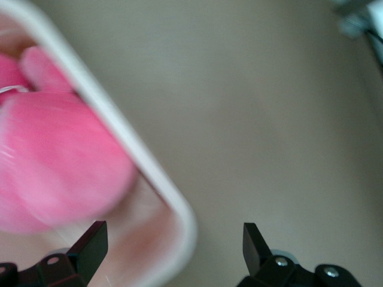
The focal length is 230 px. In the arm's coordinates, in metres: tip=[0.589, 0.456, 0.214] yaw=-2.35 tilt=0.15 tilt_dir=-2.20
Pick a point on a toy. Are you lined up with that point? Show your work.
Toy: pixel (56, 161)
Going straight down, the gripper lands at: (170, 195)
Offset right in the image ≈ -0.121 m
Offset up in the image ≈ 0.035 m
Image right, in the arm's axes = (cos(yaw), sin(yaw)) = (cos(-2.35), sin(-2.35)) = (-0.703, -0.711)
Image up, in the arm's axes = (-sin(yaw), cos(yaw)) = (0.711, -0.703)
Move = offset right · image right + offset up · image up = -0.121 · (-0.703, -0.711) + 0.035 · (0.711, -0.703) = (0.110, 0.061) m
Target = tip + move = (0.589, 0.456) + (0.110, 0.061) = (0.699, 0.517) m
Length of the move = √(0.110² + 0.061²) = 0.126 m
Lined up (within 0.02 m)? 0.126 ≥ 0.02, so no
